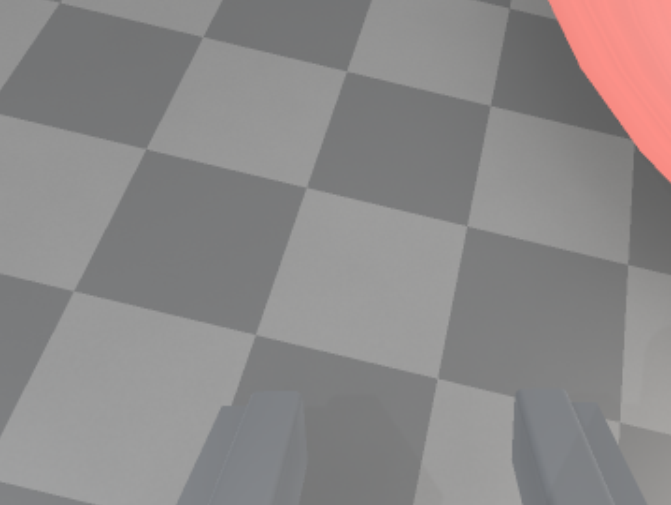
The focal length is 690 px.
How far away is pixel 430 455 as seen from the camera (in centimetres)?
12.0

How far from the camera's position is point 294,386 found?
126 millimetres

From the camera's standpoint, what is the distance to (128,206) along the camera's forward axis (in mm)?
144

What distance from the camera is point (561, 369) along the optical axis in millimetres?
128

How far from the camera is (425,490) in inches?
4.59

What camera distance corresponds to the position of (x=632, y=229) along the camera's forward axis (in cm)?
14.5

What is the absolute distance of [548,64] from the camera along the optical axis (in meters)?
0.169

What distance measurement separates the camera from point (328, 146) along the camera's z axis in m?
0.153

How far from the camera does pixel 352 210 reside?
145mm
